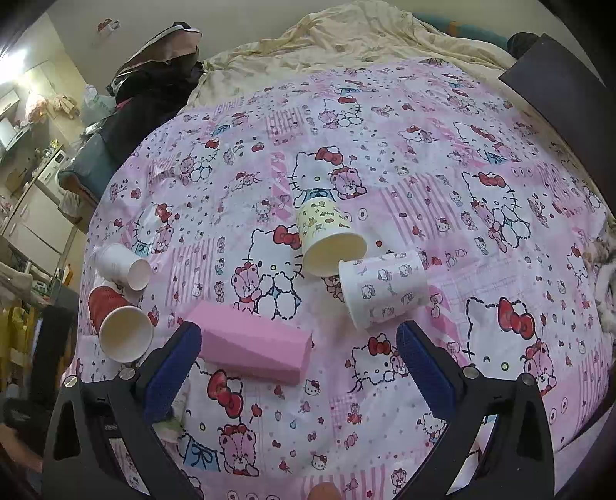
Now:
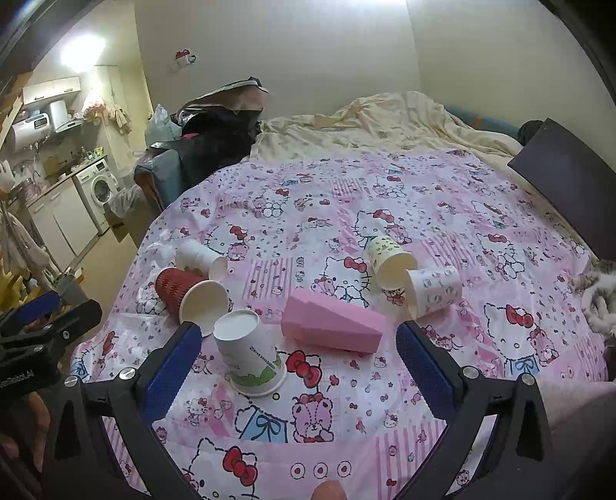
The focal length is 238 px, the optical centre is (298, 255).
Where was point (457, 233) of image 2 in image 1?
[434, 175]
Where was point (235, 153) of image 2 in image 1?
[175, 105]
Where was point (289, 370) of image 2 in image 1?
[211, 397]
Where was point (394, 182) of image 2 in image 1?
[347, 104]
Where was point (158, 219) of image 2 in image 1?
[94, 217]
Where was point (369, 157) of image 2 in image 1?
[320, 76]
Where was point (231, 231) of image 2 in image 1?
[156, 212]
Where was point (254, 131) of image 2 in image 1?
[197, 73]
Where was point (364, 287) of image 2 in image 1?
[297, 272]
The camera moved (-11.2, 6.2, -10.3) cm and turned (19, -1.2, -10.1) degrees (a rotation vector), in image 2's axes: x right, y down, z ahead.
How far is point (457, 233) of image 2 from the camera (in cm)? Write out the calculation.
Same point in image 1: (434, 175)
Lens distortion: too large to triangulate
Depth ≈ 39.7 cm
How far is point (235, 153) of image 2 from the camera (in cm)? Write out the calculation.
Same point in image 1: (175, 105)
Lens distortion: too large to triangulate
Depth ≈ 112.5 cm
